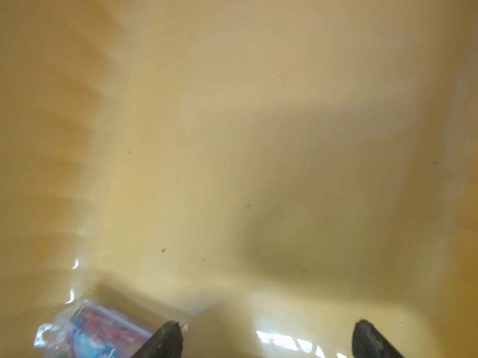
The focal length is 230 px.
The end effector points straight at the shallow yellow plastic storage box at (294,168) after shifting 15 millimetres to the right and 45 millimetres up.
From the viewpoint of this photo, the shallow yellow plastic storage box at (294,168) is 132 millimetres away.
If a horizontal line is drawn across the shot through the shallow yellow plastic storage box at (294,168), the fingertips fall below it.
